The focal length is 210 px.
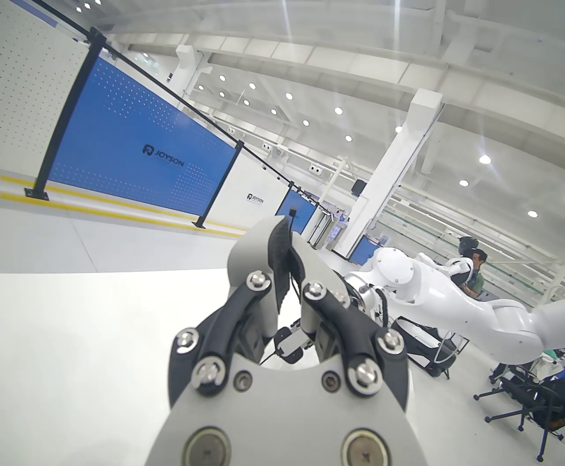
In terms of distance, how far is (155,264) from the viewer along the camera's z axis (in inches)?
58.37

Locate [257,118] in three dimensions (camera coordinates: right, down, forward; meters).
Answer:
(-0.813, -3.133, 5.722)

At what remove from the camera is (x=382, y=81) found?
3.481 m

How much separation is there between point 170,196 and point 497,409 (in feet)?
14.235

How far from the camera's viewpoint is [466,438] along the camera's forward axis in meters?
1.505

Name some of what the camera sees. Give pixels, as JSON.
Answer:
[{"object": "thin black zip tie", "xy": [292, 215]}]

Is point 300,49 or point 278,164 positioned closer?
point 300,49

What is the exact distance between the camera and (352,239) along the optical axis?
3.939 m

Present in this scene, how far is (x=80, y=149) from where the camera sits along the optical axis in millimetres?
1468

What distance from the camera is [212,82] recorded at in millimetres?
5814

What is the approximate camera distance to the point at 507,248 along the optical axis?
424.8cm

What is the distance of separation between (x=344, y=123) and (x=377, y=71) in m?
1.560

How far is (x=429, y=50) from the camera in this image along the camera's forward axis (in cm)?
285.2

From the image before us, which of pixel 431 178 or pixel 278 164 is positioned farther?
pixel 278 164

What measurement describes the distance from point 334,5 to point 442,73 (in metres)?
1.980

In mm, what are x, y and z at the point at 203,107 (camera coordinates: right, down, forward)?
(-2354, -3508, 5776)

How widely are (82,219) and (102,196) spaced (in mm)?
391

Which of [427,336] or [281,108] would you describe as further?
[281,108]
